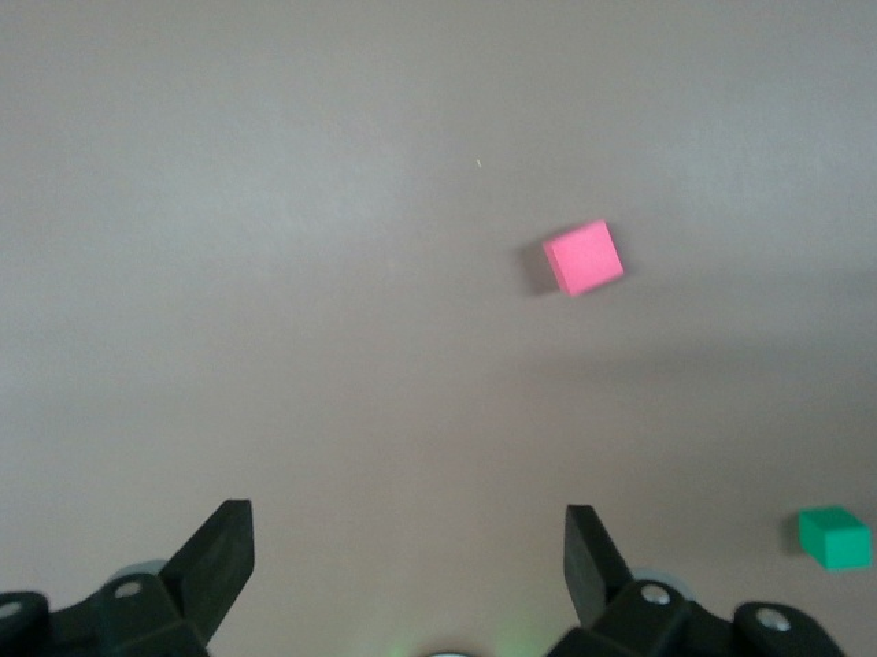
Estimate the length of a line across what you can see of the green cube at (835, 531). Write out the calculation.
Real span ≈ 7.3 cm
Opposite edges: (835, 507), (835, 570)
Apparent span = 570 - 507 = 63 px
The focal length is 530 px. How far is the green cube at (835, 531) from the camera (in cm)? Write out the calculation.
Depth = focal length × real span / apparent span = 530 × 7.3 / 63 = 61.4 cm
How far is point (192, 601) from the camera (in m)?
0.118
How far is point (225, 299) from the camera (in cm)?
63.4
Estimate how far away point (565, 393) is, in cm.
63.7
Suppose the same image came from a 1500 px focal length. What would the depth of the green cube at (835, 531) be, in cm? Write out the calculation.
Depth = focal length × real span / apparent span = 1500 × 7.3 / 63 = 173.8 cm
